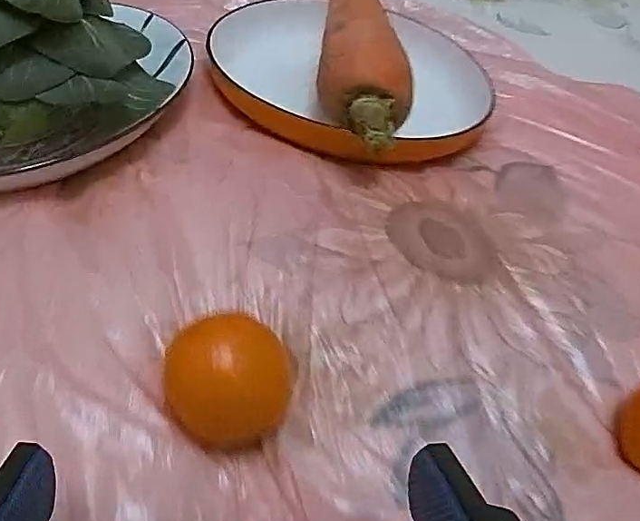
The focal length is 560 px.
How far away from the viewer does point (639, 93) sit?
400mm

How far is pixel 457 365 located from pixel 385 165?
0.366 feet

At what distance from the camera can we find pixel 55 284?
0.188 m

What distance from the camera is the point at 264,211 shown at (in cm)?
23.3

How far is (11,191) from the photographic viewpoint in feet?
0.701

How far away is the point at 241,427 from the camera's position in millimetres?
155

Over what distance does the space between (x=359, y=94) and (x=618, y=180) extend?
0.587 ft

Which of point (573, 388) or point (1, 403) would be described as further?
point (573, 388)

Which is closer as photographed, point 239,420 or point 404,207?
point 239,420

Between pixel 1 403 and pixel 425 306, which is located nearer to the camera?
pixel 1 403

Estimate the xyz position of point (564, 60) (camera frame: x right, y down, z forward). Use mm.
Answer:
(207, -166, 411)

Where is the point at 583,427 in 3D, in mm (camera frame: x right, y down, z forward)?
(105, 62, 194)

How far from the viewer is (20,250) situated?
19.5 centimetres

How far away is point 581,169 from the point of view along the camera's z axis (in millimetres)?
308

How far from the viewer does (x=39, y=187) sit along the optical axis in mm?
220

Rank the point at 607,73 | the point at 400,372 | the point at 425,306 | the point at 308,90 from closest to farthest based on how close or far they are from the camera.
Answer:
1. the point at 400,372
2. the point at 425,306
3. the point at 308,90
4. the point at 607,73

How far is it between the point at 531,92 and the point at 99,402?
0.332 meters

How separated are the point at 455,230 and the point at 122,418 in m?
0.164

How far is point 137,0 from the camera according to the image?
0.338 metres

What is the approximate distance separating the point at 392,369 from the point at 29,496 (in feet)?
0.436

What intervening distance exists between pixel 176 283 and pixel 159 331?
0.89 inches

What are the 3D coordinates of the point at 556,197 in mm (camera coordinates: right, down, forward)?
(130, -35, 284)

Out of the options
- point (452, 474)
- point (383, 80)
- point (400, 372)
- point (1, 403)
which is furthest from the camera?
point (383, 80)
